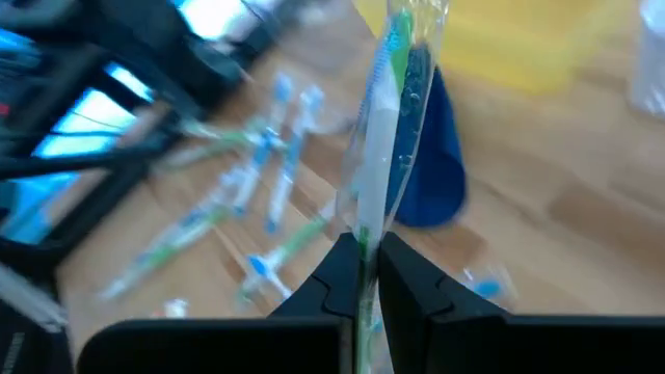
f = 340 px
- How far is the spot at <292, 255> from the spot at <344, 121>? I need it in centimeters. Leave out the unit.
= 17.0
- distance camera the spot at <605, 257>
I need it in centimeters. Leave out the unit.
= 23.8
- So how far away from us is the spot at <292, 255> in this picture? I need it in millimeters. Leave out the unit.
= 346
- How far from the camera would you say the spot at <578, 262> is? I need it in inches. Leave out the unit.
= 9.6
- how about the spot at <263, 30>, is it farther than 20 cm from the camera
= yes
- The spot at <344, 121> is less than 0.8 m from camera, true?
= yes
